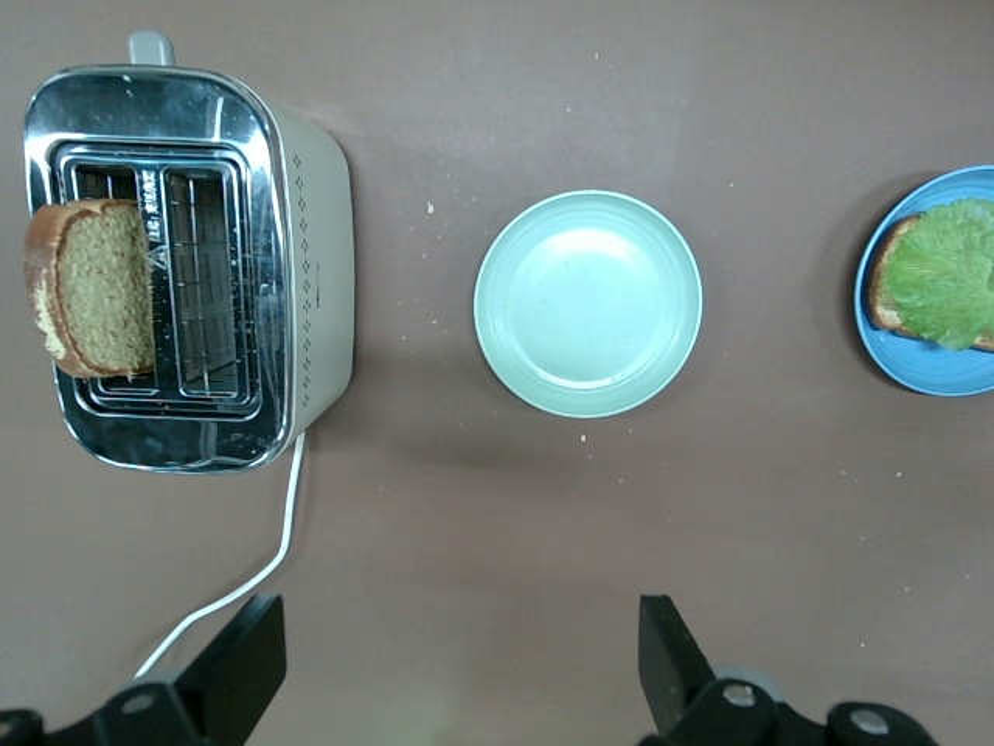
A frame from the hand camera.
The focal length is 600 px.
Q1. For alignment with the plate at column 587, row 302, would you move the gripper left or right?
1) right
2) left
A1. 1)

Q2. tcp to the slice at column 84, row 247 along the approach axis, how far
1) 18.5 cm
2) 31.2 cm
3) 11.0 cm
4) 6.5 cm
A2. 1)

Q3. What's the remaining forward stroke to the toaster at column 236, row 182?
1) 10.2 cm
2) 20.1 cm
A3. 2)

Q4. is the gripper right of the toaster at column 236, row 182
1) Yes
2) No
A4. 1)

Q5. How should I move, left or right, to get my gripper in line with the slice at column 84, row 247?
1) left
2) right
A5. 1)

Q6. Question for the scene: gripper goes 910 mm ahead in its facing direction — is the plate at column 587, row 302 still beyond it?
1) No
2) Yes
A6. 1)

